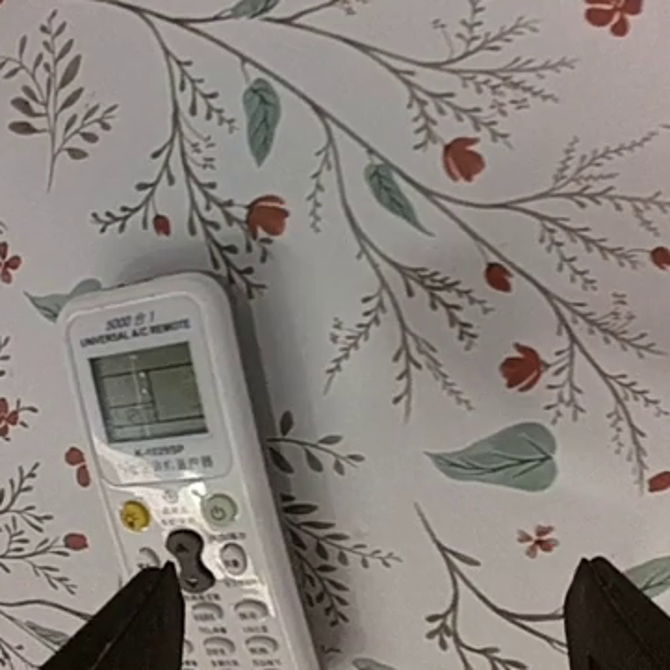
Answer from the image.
[request] Find the gripper displacement, left-right and up-down in the camera view, that aligns it with the white remote control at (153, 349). No need to be exact. Answer in a sentence.
[reply] Lining up the fingers on the white remote control means moving them 2 inches to the left and 0 inches up.
[request] If the end effector travels 1.4 inches straight along where it's pointed, does it stop short of the white remote control? (yes/no)
[reply] Yes
